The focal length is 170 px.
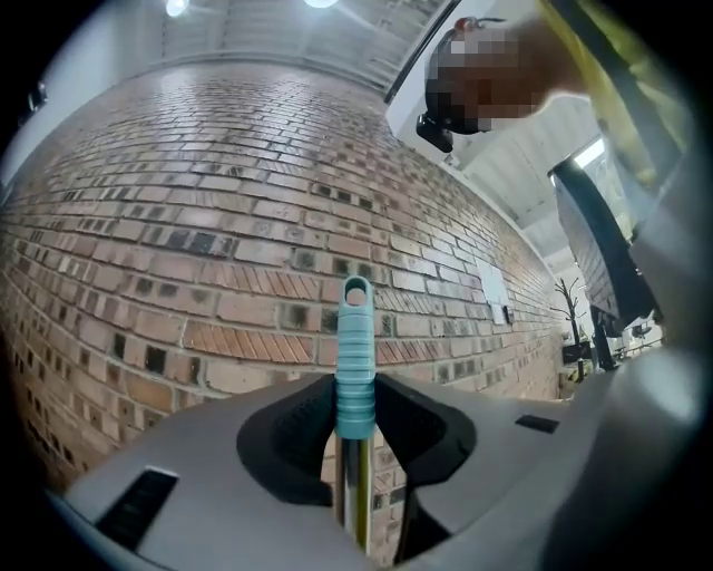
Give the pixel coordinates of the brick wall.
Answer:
(167, 255)

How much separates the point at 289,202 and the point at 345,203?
163 mm

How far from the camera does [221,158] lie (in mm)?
354

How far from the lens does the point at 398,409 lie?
0.075 metres

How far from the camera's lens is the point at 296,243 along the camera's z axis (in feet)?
1.186

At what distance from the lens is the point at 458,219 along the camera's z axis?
2.480ft

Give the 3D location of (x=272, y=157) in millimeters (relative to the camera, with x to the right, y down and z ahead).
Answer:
(-269, -406, 427)

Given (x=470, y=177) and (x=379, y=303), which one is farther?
(x=470, y=177)

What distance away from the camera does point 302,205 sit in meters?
0.403

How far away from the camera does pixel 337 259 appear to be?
388mm

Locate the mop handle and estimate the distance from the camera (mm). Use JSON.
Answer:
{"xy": [357, 325], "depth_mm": 102}

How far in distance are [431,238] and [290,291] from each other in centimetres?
51.8

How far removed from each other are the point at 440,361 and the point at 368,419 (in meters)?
0.405

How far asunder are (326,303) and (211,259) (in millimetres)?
257

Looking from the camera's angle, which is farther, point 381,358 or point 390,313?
point 390,313

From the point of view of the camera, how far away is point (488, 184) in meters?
1.405

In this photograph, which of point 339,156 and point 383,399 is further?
point 339,156

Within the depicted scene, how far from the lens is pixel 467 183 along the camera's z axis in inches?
44.88

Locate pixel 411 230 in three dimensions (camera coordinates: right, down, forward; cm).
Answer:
(18.6, -18.8, 54.5)
